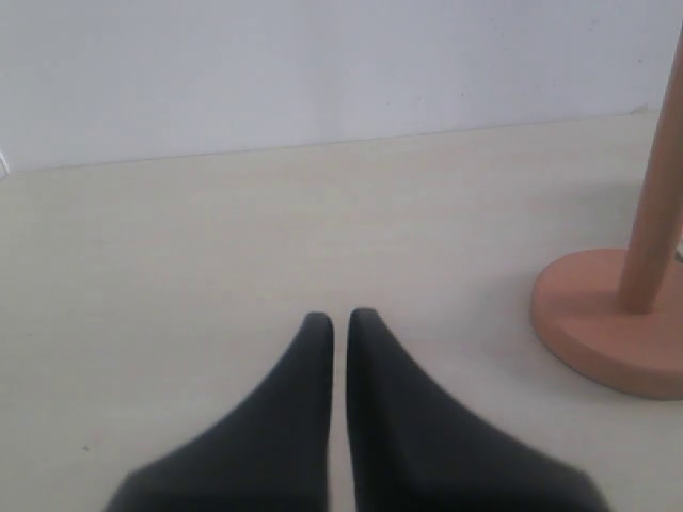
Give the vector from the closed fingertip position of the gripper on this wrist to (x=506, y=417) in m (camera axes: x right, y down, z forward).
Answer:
(0.095, 0.075, 0.186)

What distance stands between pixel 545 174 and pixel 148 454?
1.457ft

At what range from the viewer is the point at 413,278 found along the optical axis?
0.420 metres

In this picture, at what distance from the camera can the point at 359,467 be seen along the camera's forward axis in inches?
3.80

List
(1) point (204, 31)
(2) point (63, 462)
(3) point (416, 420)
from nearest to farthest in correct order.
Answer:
1. (3) point (416, 420)
2. (2) point (63, 462)
3. (1) point (204, 31)

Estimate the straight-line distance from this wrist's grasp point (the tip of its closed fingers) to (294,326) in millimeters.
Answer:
271

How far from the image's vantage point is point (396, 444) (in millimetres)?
64

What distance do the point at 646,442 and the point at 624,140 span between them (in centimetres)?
40.9

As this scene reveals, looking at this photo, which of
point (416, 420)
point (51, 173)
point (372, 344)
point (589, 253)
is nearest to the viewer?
point (416, 420)

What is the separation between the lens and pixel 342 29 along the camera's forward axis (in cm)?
59.3

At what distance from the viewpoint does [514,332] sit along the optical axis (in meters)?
0.360

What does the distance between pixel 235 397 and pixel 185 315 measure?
10.0 centimetres

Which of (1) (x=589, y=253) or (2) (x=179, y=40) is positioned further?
(2) (x=179, y=40)

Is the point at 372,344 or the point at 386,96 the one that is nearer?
the point at 372,344

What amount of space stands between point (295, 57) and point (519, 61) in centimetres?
26.0

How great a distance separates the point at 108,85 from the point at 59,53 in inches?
2.35

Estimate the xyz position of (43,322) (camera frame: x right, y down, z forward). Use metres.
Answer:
(-0.235, 0.072, 0.421)

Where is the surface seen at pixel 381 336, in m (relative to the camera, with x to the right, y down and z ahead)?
(0.008, 0.020, 0.102)

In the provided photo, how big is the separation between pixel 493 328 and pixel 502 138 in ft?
1.094

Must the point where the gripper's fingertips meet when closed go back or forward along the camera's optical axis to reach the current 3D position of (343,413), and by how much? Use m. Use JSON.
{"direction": "forward", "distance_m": 0.199}

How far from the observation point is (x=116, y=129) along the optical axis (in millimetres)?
660

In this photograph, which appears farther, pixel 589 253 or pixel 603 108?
pixel 603 108

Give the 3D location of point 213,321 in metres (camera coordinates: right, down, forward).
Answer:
(-0.096, 0.068, 0.401)

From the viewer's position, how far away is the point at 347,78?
2.048 feet

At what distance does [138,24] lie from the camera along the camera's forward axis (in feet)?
1.935

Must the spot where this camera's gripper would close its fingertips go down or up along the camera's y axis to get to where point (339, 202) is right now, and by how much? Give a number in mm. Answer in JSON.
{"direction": "up", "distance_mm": 63}

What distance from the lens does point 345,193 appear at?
0.554 meters
